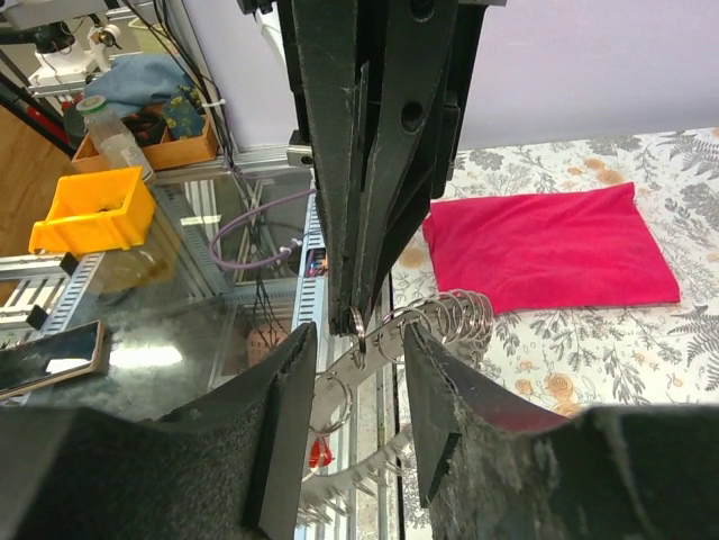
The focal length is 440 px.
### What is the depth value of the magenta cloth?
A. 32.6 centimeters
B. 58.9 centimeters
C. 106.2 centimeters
B. 58.9 centimeters

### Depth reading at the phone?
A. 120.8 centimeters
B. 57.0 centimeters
B. 57.0 centimeters

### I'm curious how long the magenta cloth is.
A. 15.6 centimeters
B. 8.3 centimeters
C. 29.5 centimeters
C. 29.5 centimeters

